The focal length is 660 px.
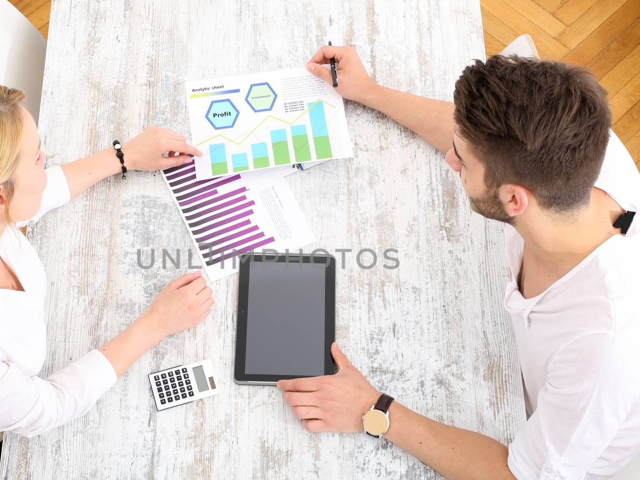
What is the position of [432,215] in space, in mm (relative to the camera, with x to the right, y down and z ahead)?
(239, -51, 1440)

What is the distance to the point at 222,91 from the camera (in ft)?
4.95

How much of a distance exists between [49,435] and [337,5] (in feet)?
3.80

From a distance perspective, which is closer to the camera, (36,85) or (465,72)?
(465,72)

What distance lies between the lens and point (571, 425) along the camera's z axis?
1.13 m

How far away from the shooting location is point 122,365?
1.24 m

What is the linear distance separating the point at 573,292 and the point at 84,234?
0.97 m

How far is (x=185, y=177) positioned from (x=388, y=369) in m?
0.60

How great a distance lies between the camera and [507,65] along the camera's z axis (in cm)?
122

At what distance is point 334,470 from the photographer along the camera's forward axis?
1231 millimetres

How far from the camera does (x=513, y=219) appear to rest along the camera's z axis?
4.08ft

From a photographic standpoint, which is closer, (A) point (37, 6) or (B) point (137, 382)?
(B) point (137, 382)

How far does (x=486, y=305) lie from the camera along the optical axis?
4.51 feet

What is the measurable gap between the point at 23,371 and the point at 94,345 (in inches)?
5.6

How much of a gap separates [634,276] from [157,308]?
87 cm

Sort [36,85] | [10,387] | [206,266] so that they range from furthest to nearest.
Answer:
[36,85] > [206,266] > [10,387]

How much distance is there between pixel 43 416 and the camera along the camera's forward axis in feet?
3.76

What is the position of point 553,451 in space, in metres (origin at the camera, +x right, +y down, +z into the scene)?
(0.39, 0.35, 1.14)

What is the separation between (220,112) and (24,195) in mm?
476

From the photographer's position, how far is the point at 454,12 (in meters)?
1.62

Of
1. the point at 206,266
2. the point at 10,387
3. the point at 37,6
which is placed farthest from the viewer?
the point at 37,6

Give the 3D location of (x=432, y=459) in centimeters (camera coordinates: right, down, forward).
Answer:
(20, 40, 122)

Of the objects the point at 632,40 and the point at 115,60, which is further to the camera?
the point at 632,40
